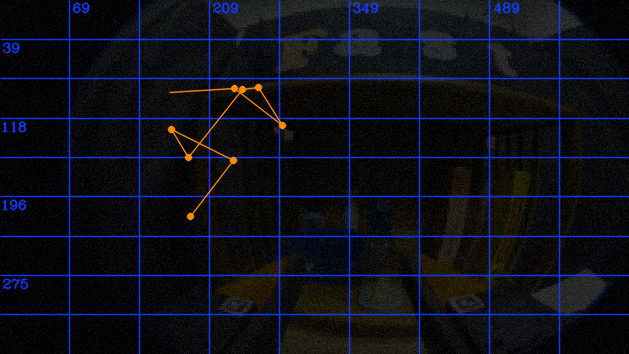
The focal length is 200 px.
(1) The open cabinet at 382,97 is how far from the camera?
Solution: From where the picture was taken, the open cabinet at 382,97 is about 25 centimeters away.
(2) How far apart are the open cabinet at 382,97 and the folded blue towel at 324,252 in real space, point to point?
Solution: Going straight from the open cabinet at 382,97 to the folded blue towel at 324,252 covers 35 centimeters.
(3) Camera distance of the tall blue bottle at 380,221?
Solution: The tall blue bottle at 380,221 sits 50 centimeters from the camera.
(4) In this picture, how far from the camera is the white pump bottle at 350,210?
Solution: The distance from the camera to the white pump bottle at 350,210 is 55 centimeters.
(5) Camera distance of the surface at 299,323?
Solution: Along the camera's viewing axis, the surface at 299,323 is 25 centimeters out.
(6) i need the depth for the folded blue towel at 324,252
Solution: The z-distance from the camera to the folded blue towel at 324,252 is 40 centimeters.
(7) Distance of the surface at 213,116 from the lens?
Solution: Relative to the camera, the surface at 213,116 sits at a depth of 30 centimeters.
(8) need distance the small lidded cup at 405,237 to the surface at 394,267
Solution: Measured in 3D, the distance from the small lidded cup at 405,237 to the surface at 394,267 is 9 centimeters.
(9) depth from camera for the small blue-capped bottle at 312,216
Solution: The small blue-capped bottle at 312,216 appears at a camera distance of 58 centimeters.
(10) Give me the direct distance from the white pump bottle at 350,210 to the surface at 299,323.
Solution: The direct distance between the white pump bottle at 350,210 and the surface at 299,323 works out to 37 centimeters.
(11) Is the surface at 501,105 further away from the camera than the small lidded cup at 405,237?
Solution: nope
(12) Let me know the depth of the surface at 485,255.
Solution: The depth of the surface at 485,255 is 28 centimeters.
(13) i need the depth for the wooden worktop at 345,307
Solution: Looking through the camera, the wooden worktop at 345,307 is about 29 centimeters away.
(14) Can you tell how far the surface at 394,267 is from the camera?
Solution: The distance between the lens and the surface at 394,267 is 42 centimeters.
